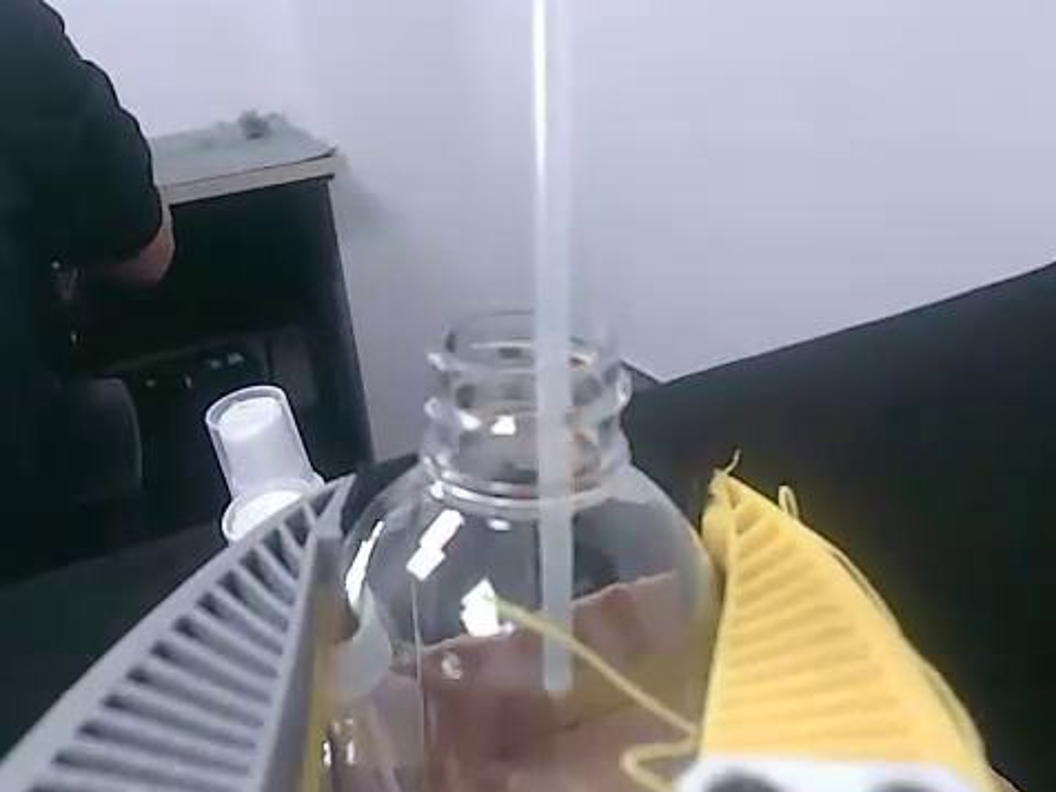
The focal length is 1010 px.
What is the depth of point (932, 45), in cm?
81.0
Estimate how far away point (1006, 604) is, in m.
0.39
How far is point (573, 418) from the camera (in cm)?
10.5
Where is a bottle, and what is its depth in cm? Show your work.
Position in the image: (473, 757)
Opposite edges: (347, 584), (715, 606)
Apparent size = √((715 − 347)² + (606 − 584)²) = 369 px
Physical size ≈ 4.0 cm
Depth = focal length × physical size / apparent size = 1010 × 4.0 / 369 = 10.9 cm
